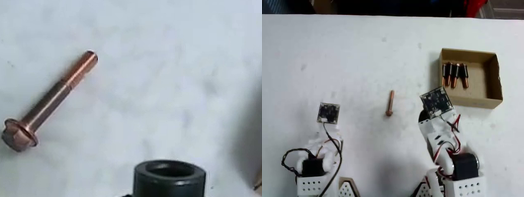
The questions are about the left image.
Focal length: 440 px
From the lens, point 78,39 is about 0.288 metres away.
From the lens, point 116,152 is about 0.257 metres away.
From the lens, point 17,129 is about 0.241 metres away.
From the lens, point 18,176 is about 0.246 metres away.
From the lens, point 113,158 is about 0.255 metres away.
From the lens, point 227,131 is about 0.270 metres away.
